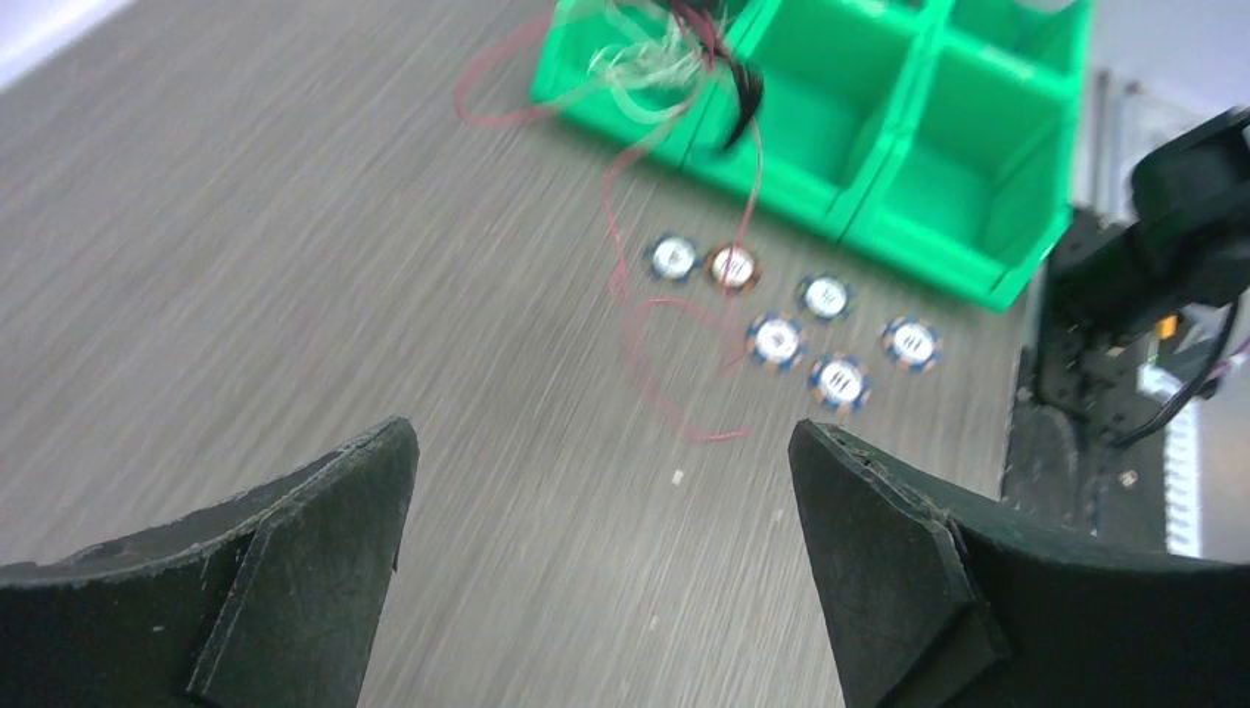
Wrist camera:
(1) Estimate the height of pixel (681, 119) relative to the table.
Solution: 1.9 inches
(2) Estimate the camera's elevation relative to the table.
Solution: 13.9 inches
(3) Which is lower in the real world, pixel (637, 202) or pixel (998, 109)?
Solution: Pixel (637, 202)
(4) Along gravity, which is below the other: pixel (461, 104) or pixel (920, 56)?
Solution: Pixel (461, 104)
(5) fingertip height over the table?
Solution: 8.4 inches
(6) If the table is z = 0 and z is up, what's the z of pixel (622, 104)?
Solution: 1.6 inches
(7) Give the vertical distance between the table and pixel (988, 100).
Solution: 2.2 inches
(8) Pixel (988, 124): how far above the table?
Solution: 1.5 inches
